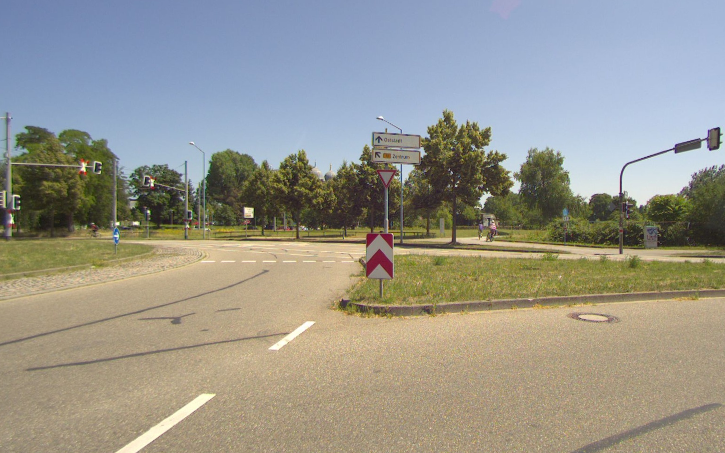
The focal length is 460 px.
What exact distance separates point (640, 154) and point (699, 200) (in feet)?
38.7

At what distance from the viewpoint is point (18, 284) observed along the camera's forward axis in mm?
9644

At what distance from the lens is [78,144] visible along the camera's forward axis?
6089cm

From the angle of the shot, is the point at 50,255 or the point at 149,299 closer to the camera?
the point at 149,299

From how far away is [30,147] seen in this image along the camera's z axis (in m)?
55.7

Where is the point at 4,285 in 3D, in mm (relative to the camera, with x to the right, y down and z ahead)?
(-6998, 1105, 9454)

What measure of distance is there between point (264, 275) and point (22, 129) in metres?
63.2

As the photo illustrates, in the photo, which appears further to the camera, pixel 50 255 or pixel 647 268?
pixel 50 255

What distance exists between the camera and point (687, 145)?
22.0 metres

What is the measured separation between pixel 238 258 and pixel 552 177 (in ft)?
168

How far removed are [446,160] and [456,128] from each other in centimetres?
348

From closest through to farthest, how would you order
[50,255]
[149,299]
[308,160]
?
[149,299] → [50,255] → [308,160]

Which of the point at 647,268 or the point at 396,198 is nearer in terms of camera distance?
the point at 647,268

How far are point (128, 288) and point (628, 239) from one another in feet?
116

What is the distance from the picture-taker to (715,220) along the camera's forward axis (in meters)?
32.4

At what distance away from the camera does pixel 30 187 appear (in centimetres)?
5376

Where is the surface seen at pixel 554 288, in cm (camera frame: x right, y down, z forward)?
(370, 115, 871)

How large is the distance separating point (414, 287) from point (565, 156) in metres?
57.5

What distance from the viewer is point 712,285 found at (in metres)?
9.45

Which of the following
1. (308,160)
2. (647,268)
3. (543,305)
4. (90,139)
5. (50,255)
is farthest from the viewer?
(90,139)

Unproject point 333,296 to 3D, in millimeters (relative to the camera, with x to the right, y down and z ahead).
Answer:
(-528, 1286, 8853)

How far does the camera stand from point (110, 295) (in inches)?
347

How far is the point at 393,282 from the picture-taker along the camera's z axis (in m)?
9.15
